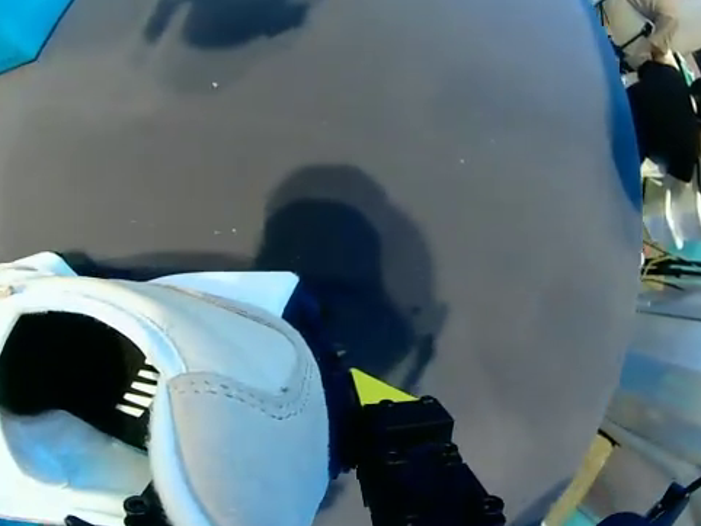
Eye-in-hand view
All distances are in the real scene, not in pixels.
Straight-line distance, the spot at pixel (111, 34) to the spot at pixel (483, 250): 0.335 m.
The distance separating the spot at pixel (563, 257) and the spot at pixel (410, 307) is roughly 0.128 m.
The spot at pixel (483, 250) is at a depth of 0.179 m.
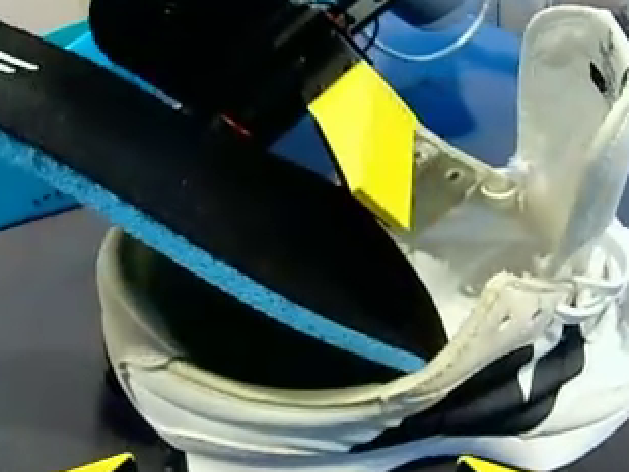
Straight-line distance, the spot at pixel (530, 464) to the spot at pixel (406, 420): 0.076 m.
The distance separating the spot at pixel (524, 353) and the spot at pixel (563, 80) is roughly 0.094 m.
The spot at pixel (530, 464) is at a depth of 0.147 m.
